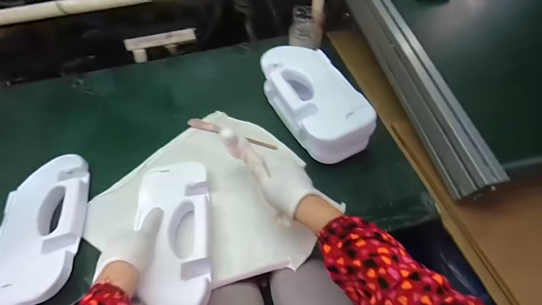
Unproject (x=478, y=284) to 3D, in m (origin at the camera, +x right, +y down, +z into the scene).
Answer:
(0.336, 0.213, 0.432)

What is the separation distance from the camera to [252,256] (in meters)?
0.446

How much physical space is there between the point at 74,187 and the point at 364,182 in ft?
1.746

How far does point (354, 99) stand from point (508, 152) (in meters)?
0.536

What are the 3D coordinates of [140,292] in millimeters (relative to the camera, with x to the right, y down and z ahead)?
(-175, 189, 368)

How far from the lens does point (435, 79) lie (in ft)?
1.565

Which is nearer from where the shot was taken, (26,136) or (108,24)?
(26,136)

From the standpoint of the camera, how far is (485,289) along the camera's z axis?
1.360ft

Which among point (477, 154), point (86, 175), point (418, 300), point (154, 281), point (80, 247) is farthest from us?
point (86, 175)

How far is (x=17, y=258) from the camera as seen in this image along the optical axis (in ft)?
1.380

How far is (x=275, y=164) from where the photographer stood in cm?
41.8

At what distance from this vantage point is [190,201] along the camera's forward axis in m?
0.462

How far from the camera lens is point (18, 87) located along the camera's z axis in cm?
66.9

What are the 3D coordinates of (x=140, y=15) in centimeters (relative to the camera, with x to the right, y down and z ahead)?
(-48.0, -50.3, 100.9)

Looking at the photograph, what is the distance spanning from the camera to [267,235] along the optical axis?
18.18 inches

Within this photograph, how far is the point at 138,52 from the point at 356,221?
76.9 cm

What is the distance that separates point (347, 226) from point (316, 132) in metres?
0.171

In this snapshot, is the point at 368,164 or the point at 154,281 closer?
the point at 154,281

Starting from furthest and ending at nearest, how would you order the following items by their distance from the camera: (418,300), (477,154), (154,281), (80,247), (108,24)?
1. (108,24)
2. (80,247)
3. (477,154)
4. (154,281)
5. (418,300)

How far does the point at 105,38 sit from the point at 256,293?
3.533 feet

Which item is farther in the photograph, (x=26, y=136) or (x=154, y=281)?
(x=26, y=136)

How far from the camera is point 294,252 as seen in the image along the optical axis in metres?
0.437

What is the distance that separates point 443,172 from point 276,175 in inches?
12.13
